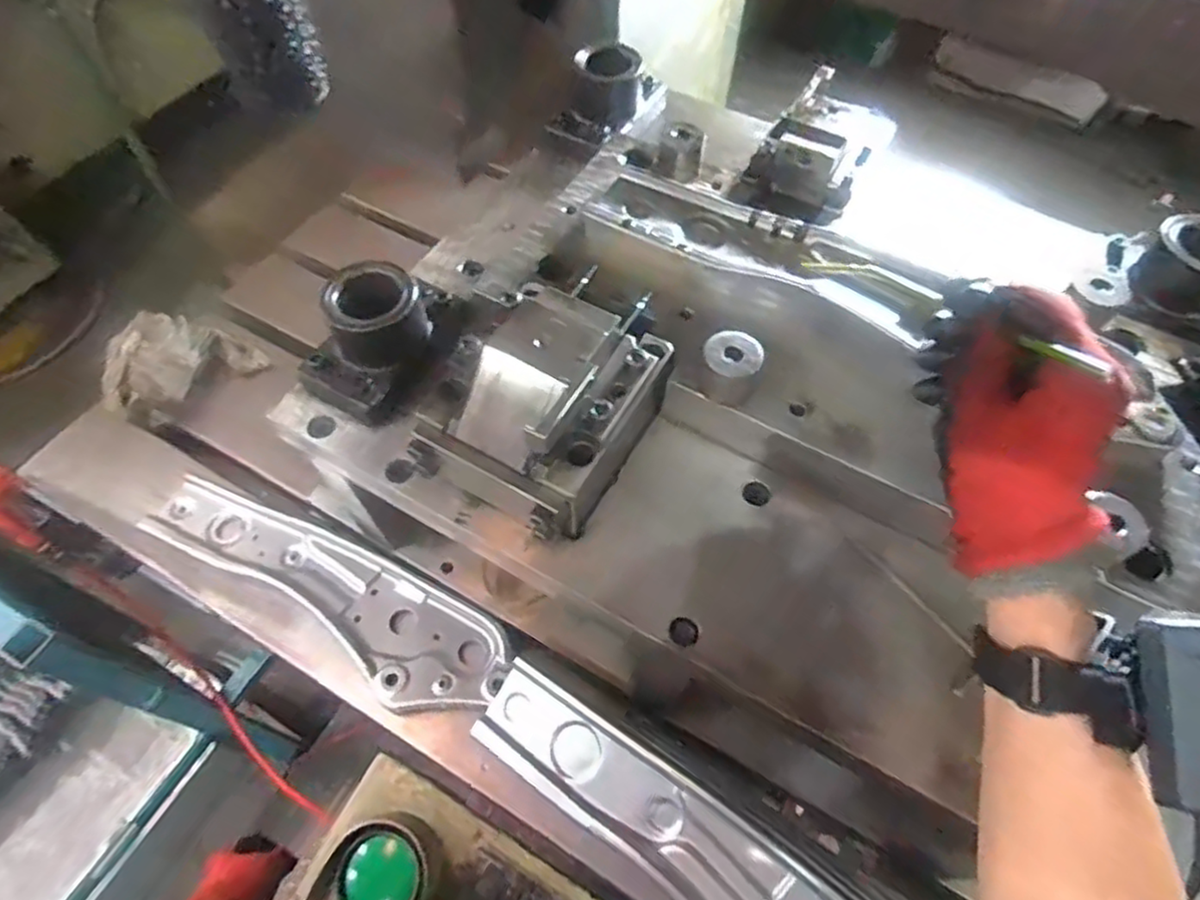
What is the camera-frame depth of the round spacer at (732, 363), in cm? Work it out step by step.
Opposite edges: (732, 330), (732, 407)
True size across the view ~ 5.5 cm
Size in the image = 407 - 330 = 77 px
Focal length ~ 680 px
Distance = focal length * true size / size in the image = 680 * 5.5 / 77 = 48.6 cm
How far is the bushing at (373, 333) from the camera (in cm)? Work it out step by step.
Opposite edges: (407, 272), (334, 407)
True size across the view ~ 12.0 cm
Size in the image = sqrt((407 - 334)**2 + (407 - 272)**2) = 153 px
Distance = focal length * true size / size in the image = 680 * 12.0 / 153 = 53.3 cm
